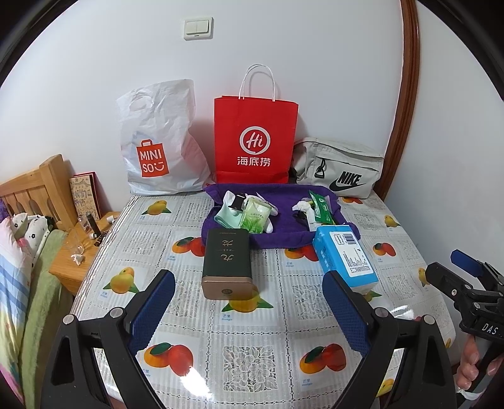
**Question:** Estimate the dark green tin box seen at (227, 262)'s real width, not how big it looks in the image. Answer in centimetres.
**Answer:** Around 7.8 cm.

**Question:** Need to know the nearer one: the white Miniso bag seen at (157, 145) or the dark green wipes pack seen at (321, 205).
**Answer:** The white Miniso bag.

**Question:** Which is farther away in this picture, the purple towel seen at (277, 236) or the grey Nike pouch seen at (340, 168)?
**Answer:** The grey Nike pouch.

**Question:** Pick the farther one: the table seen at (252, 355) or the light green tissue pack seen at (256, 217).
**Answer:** The light green tissue pack.

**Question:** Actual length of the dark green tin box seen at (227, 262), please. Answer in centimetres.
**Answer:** Around 13.3 cm.

